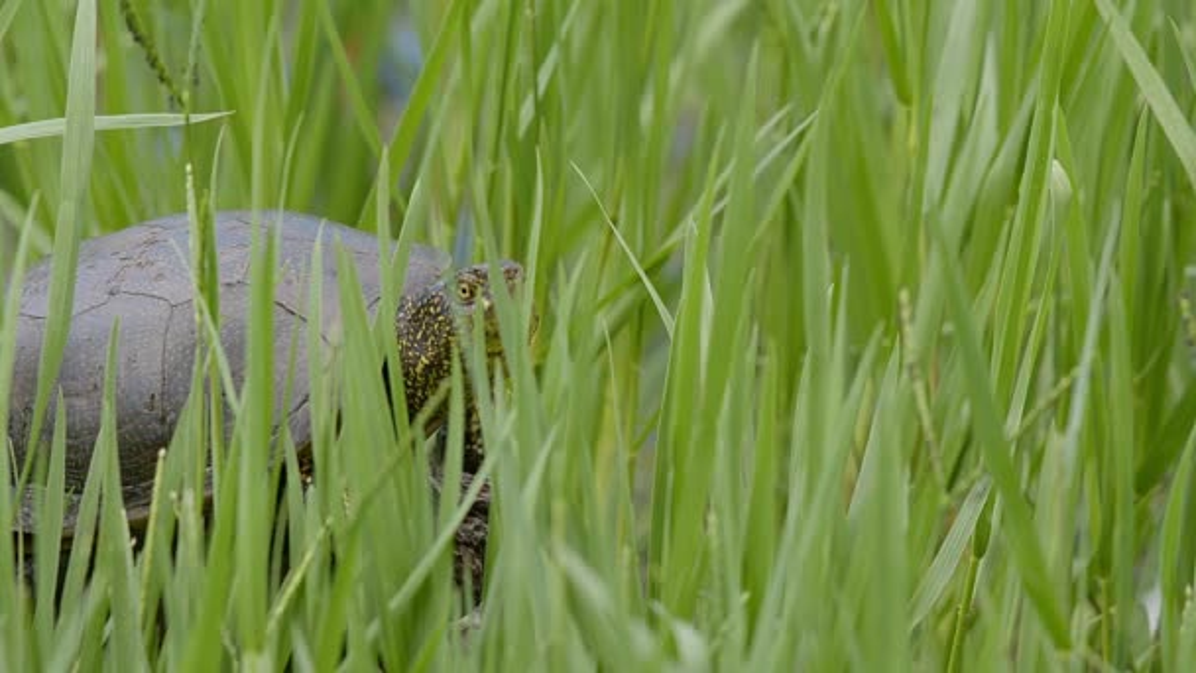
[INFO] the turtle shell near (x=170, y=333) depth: 33.4 in
